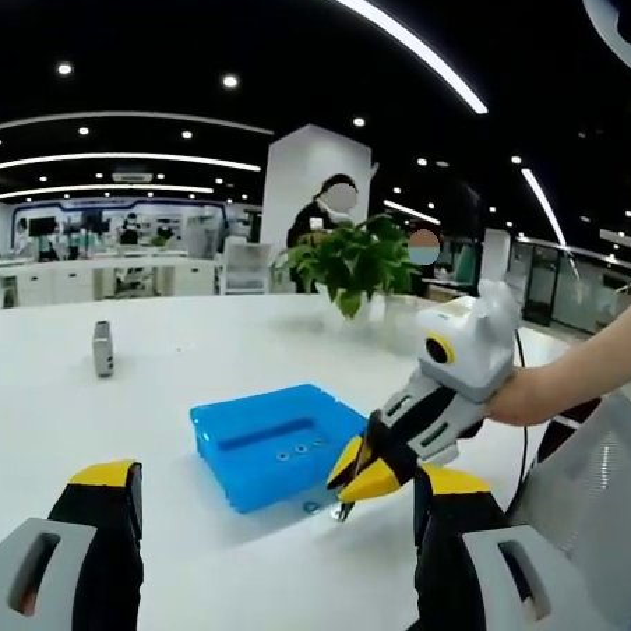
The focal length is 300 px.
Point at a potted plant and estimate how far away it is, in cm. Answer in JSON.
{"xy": [356, 261], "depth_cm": 66.9}
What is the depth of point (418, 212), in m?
4.252
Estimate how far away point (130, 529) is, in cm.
6.3
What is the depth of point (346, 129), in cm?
295.5
